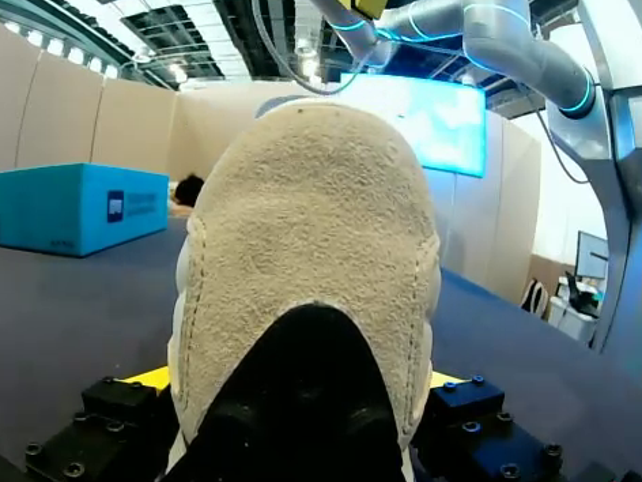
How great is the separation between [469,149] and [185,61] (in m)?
5.29

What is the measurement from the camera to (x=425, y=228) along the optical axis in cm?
6.6

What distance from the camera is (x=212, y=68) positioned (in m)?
4.73

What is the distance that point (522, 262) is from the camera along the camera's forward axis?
242.2 centimetres

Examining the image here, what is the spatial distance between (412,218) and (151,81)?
639.7cm

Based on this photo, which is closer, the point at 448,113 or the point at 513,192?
the point at 448,113

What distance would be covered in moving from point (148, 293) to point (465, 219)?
93.22 inches

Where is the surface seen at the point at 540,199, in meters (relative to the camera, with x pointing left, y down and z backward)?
(-2.341, -0.467, -2.374)

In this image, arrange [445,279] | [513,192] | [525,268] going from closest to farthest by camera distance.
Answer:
1. [445,279]
2. [513,192]
3. [525,268]

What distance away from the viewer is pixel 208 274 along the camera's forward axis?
0.196 ft

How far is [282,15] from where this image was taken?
3.70m

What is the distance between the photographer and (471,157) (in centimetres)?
169.3

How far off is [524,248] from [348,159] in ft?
10.26

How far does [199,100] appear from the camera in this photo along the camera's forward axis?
91.54 inches

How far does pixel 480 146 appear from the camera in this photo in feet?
5.47

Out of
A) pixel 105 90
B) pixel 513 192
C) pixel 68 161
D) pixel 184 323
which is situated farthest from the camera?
pixel 513 192

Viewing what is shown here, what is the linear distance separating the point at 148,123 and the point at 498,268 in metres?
3.52

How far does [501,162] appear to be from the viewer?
215.1cm

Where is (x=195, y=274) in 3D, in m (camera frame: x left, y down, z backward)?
(0.028, 0.007, -0.060)

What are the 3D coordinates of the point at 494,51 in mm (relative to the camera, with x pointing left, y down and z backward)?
(-273, -292, -309)

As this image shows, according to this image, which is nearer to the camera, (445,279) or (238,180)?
(238,180)

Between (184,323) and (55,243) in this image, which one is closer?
(184,323)
